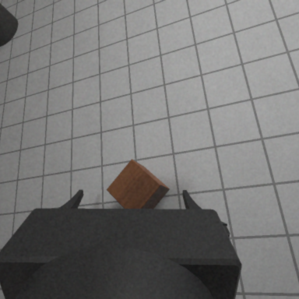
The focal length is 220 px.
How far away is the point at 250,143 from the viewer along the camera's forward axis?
6.81 inches

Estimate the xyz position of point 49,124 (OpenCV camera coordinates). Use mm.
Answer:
(-113, -28, 241)

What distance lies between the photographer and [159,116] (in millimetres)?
203

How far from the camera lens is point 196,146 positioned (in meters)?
0.185

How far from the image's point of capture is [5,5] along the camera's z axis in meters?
0.335

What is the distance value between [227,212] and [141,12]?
22.7 centimetres

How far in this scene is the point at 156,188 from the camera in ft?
0.504

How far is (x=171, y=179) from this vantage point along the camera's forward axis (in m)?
0.184

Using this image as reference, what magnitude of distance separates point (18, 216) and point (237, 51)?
0.268 metres

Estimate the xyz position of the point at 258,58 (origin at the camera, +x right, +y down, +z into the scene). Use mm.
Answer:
(93, -78, 189)

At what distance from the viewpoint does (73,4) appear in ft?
0.934

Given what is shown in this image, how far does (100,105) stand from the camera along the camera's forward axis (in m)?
0.227
